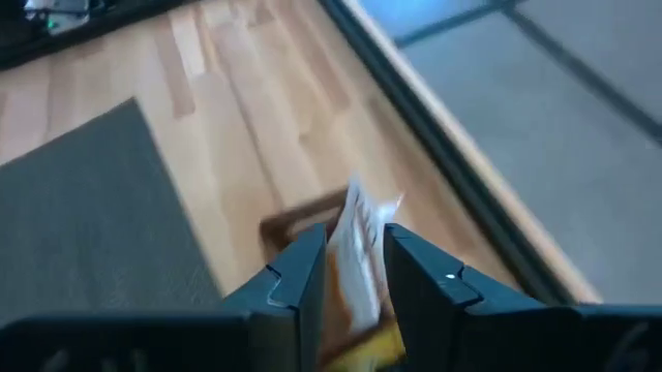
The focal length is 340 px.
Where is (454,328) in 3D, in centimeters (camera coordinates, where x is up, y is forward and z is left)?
(-2.7, 6.2, -2.3)

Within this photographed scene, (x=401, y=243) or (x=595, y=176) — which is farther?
(x=595, y=176)

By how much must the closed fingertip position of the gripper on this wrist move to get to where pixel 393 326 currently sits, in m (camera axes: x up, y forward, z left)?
(-0.056, 0.069, -0.023)

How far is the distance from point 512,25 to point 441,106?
1.577 metres

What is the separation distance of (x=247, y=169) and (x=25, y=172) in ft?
0.802

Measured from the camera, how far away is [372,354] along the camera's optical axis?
183 mm

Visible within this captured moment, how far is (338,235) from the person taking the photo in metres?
0.210

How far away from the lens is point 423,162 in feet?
0.975

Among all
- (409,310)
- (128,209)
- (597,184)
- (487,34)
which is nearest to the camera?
(409,310)

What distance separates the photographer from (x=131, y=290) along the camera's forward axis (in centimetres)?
27.3

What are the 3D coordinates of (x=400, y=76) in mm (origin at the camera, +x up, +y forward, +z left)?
(106, 330, -69)

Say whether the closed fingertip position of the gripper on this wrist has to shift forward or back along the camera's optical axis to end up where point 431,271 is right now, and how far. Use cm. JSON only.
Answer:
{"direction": "back", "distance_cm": 3.6}

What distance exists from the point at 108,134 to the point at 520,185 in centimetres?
120.8

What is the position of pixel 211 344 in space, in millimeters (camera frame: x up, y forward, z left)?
(-16, 34, 12)

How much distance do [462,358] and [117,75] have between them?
18.84 inches

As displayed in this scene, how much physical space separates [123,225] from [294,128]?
181mm

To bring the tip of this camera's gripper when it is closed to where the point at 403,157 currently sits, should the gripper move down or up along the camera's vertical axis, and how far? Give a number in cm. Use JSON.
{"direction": "up", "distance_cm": 4.4}

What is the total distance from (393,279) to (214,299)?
0.208m

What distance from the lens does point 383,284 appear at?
0.187 m

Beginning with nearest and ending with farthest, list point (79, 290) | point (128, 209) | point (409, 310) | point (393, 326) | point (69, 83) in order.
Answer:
point (409, 310) → point (393, 326) → point (79, 290) → point (128, 209) → point (69, 83)

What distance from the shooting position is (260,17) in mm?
430

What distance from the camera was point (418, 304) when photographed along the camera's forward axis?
79mm

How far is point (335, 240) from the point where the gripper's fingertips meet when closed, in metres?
0.106

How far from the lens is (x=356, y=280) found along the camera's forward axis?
0.198 metres

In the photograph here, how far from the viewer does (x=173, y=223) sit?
299mm

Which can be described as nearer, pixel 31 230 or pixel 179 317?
pixel 179 317

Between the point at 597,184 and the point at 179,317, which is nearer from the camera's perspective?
the point at 179,317
